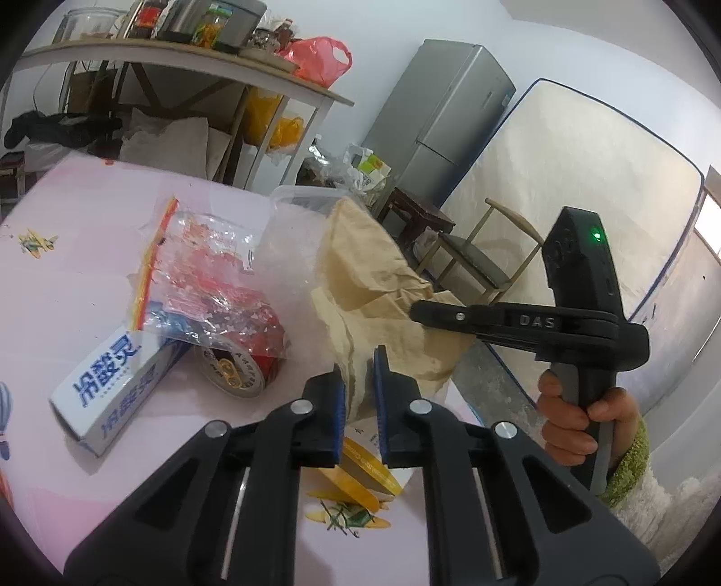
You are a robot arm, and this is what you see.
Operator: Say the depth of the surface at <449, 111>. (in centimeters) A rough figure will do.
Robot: 146
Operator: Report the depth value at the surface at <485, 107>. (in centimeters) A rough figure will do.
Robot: 151
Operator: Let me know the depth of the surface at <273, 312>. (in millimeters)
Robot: 174
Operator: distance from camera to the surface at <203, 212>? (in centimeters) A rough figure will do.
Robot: 35
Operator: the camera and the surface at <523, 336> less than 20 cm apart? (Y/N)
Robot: Y.
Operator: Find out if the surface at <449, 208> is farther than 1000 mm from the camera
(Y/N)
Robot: Y.
